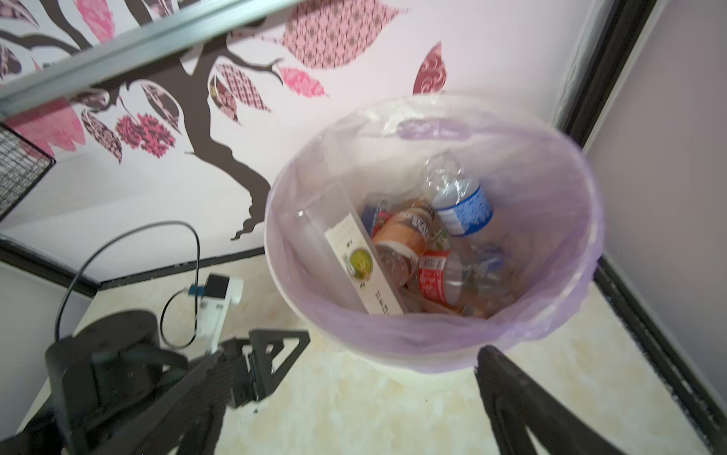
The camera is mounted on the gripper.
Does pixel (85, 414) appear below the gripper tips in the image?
yes
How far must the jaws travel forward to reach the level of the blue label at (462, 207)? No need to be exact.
roughly 20cm
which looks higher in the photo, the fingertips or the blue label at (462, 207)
the blue label at (462, 207)
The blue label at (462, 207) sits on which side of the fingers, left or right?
right
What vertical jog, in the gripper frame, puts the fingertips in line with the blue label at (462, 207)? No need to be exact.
4cm down
